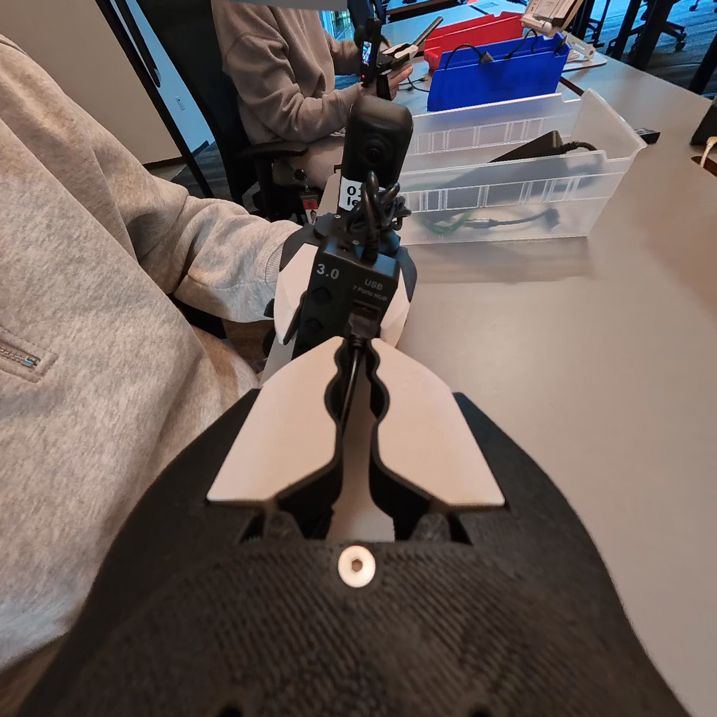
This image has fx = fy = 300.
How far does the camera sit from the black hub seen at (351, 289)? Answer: approx. 15.9 cm
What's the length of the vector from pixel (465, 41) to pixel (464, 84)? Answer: approx. 54.8 cm
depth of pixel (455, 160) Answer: approx. 49.7 cm
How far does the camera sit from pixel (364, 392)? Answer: approx. 29.6 cm
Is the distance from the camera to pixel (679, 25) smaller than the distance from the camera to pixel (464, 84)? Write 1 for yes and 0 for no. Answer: 0
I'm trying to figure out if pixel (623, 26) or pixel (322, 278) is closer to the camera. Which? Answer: pixel (322, 278)
